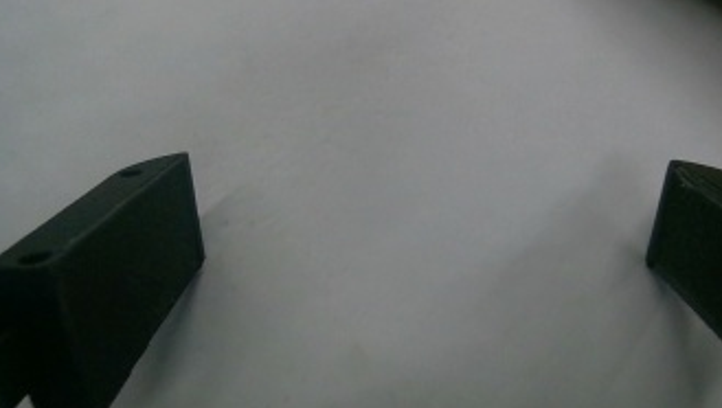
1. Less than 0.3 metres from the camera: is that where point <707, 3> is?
Yes.
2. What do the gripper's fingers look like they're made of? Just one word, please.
Plastic
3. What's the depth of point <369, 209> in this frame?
0.103 metres.
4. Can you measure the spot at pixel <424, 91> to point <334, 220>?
0.039 metres.
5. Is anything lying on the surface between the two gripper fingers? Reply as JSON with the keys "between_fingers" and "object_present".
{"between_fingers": "bare surface", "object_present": false}
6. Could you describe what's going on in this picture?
Two dark gripper fingers reach in from the left and right edges, spread well apart over a plain, pale grey surface. Nothing is held between them, and soft shadows fall on the surface nearby. A dark patch also shows in the top right corner.
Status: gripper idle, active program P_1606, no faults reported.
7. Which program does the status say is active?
P_1606
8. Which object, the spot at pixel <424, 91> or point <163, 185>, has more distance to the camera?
The spot at pixel <424, 91>.
